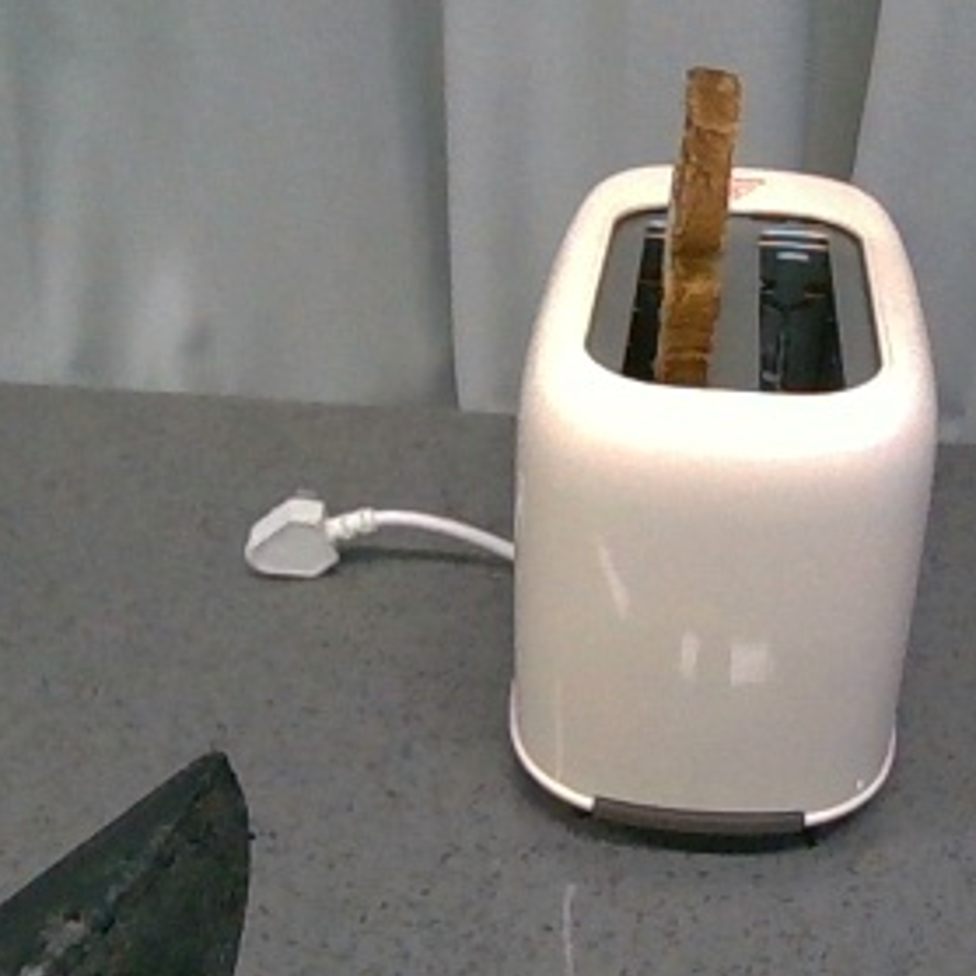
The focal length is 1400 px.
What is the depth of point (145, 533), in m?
0.62
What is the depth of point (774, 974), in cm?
43.5
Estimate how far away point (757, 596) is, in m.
0.42
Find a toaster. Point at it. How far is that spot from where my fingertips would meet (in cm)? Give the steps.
Where the fingertips would meet: at (833, 806), depth ≈ 10.2 cm
Toaster: at (718, 533), depth ≈ 40.5 cm
Forward = object depth − fingertip depth = 40.5 − 10.2 = 30.3 cm
Right of the fingertips ≈ -0.2 cm
Down from the fingertips ≈ -2.4 cm
Straight-line distance = √(forward² + right² + down²) = √(30.3² + (-0.2)² + (-2.4)²) = 30.4 cm
